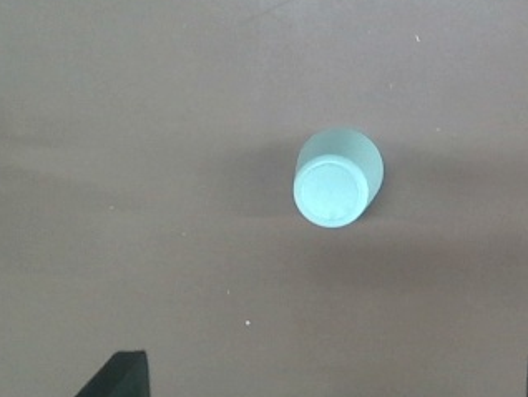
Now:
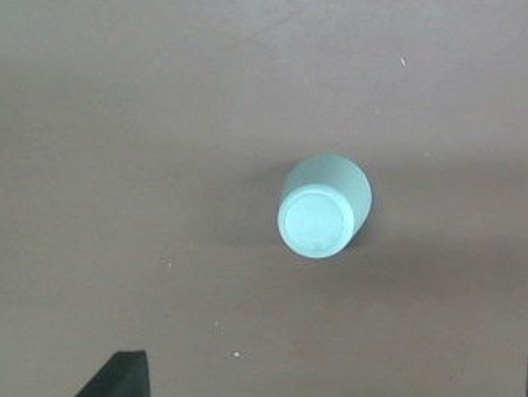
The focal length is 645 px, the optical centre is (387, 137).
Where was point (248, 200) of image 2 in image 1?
[262, 171]
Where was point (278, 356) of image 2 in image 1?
[288, 325]
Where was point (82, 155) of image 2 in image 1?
[99, 124]
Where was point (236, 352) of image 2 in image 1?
[247, 321]
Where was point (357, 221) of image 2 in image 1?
[371, 193]
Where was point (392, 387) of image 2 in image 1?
[399, 358]
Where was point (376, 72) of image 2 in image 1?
[390, 47]
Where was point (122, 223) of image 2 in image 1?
[137, 192]
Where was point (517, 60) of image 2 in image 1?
out of view
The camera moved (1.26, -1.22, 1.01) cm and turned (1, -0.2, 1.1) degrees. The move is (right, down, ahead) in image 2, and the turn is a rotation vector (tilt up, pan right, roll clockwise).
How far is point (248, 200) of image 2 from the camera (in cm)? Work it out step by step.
In image 1: (262, 171)
Lens distortion: small
Corrected for the turn = (262, 171) rotated by (-1, 0.2, -1.1) degrees = (265, 185)
Shift in x = 265 - 248 = 17 px
Pixels from centre = 265 - 387 = -122 px
Depth = (focal length × move right - pixels from centre × move ahead) / shift = (645 × 1.26 - (-122) × 1.01) / 17 = (812.7 - (-123.22)) / 17 = 935.92 / 17 = 55.1 cm
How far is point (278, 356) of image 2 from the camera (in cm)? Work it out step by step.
In image 1: (288, 325)
Lens distortion: small
Corrected for the turn = (288, 325) rotated by (-1, 0.2, -1.1) degrees = (294, 339)
Shift in y = 339 - 356 = -17 px
Pixels from centre = 339 - 137 = 202 px
Depth = (focal length × move down - pixels from centre × move ahead) / shift = (645 × (-1.22) - 202 × 1.01) / (-17) = (-786.9 - 204.02) / (-17) = -990.92 / (-17) = 58.3 cm
